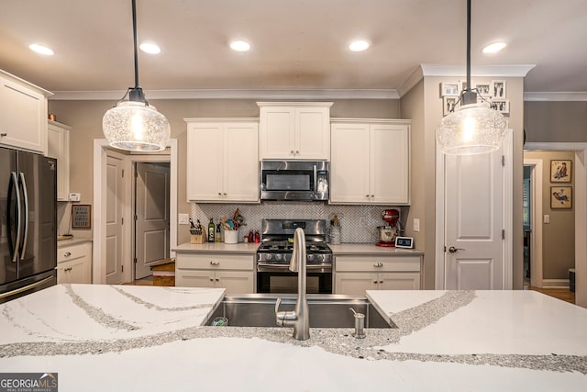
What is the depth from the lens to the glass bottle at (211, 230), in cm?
338.9
